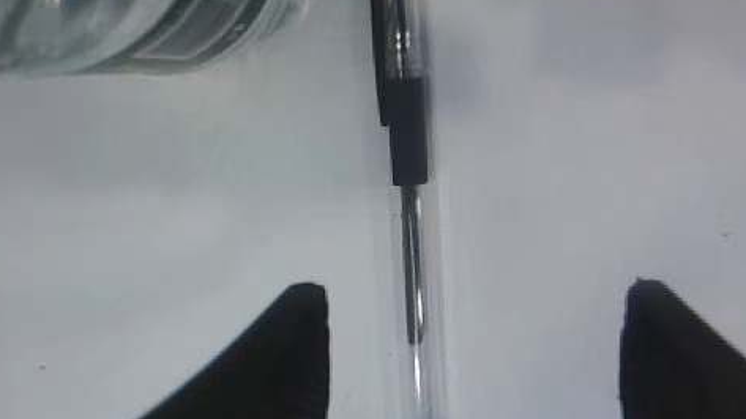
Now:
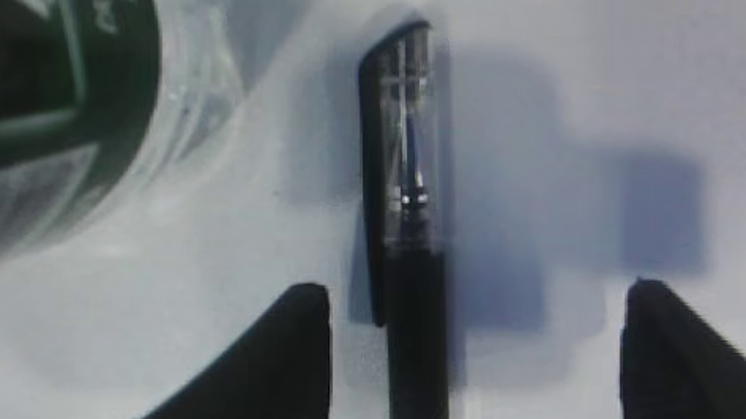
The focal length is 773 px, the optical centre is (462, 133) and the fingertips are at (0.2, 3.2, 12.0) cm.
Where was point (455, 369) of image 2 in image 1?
[431, 152]
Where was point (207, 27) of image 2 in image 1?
out of view
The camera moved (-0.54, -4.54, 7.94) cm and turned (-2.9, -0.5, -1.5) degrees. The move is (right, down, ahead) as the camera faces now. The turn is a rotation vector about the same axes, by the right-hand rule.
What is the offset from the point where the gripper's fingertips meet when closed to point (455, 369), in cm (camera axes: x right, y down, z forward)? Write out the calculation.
Same point in image 1: (431, 152)
Lens distortion: small
Corrected for the turn = (431, 152) rotated by (2.9, 0.5, 1.5) degrees = (438, 112)
Parallax in y = 112 - 369 = -257 px
Pixels from centre = 112 - 133 = -21 px
Depth = (focal length * move down - pixels from centre * move ahead) / parallax = (773 * (-4.54) - (-21) * 7.94) / (-257) = (-3509.42 - (-166.74)) / (-257) = -3342.68 / (-257) = 13.0 cm
Right of the camera = (x - centre x) * depth / focal length = (455 - 462) * 13.0 / 773 = -0.1 cm
Down from the camera = (y - centre y) * depth / focal length = (369 - 133) * 13.0 / 773 = 4.0 cm
Offset = (right, down, depth) - fingertips = (-0.1, 4.0, 13.0) - (0.2, 3.2, 12.0) = (-0.3, 0.8, 1.0) cm
Would the fingertips close on that exact spot? maybe
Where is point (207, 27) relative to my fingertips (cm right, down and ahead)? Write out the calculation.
Same point in image 1: out of view, so can't triangulate
Estimated depth: about 11.8 cm
Right of the camera = (x - centre x) * depth / focal length = (207 - 462) * 11.8 / 773 = -3.9 cm
Down from the camera = (y - centre y) * depth / focal length = (27 - 133) * 11.8 / 773 = -1.6 cm
Offset = (right, down, depth) - fingertips = (-3.9, -1.6, 11.8) - (0.2, 3.2, 12.0) = (-4.1, -4.8, -0.2) cm
Would the fingertips close on that exact spot? no
